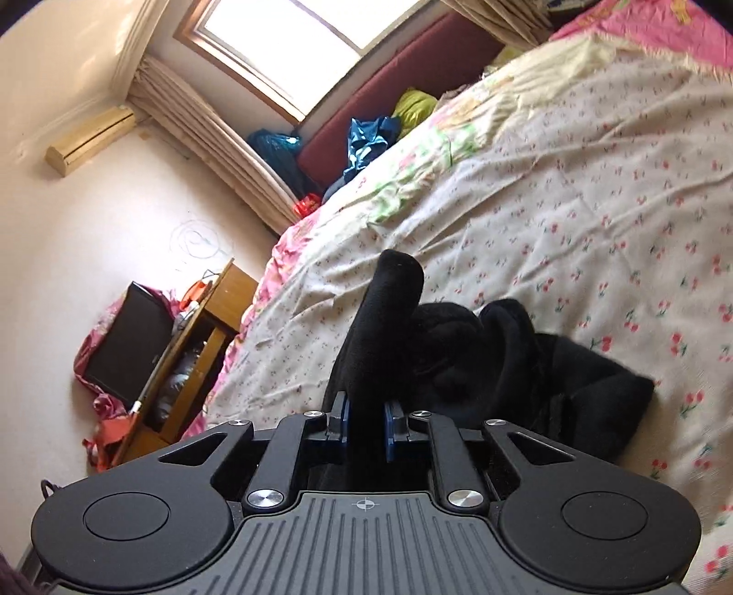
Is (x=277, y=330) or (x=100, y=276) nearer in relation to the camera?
(x=277, y=330)

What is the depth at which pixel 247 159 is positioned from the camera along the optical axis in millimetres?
2219

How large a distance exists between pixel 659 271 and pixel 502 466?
0.768ft

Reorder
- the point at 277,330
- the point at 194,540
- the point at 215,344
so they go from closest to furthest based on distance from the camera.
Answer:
the point at 194,540 < the point at 277,330 < the point at 215,344

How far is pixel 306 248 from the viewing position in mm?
1114

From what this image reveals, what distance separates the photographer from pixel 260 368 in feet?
2.363

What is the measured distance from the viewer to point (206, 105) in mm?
2029

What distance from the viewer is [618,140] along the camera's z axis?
29.2 cm

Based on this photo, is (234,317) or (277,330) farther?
(234,317)

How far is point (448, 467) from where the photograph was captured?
2.67 inches

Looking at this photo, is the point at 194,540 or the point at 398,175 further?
the point at 398,175

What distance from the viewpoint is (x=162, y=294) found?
1695 millimetres

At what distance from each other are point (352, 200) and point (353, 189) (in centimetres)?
17.5

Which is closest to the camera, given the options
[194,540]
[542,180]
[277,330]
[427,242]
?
[194,540]

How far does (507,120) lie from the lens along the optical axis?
1.836 ft

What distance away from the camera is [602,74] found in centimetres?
36.6

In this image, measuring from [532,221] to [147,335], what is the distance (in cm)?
190.8

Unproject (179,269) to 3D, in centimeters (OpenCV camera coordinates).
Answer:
(-125.7, -31.1, 202.9)

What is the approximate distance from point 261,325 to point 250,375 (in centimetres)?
20.4

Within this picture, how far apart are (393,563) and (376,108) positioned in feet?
7.478

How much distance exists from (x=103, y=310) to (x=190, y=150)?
1.569m

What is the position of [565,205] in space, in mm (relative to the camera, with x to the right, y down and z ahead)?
(219, -123, 318)

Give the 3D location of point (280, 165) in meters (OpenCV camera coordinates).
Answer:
(-0.651, -1.130, 2.338)
